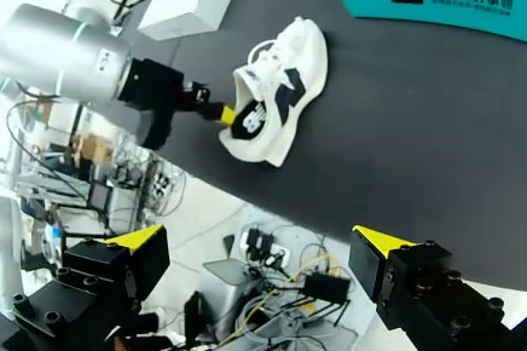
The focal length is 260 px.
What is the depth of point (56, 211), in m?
1.716
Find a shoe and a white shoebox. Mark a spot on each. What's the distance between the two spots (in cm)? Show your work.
Shoe: pixel (281, 79), depth ≈ 41.4 cm
White shoebox: pixel (190, 3), depth ≈ 63.0 cm
Difference across the image ≈ 36.8 cm
Depth difference = 63.0 − 41.4 = 21.6 cm
Straight-line distance = √(difference across the image² + depth difference²) = √(36.8² + 21.6²) = 42.7 cm
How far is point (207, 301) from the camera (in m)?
1.020
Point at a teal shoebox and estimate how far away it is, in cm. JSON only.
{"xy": [453, 3], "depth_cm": 26.9}
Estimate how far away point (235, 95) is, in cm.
57.6
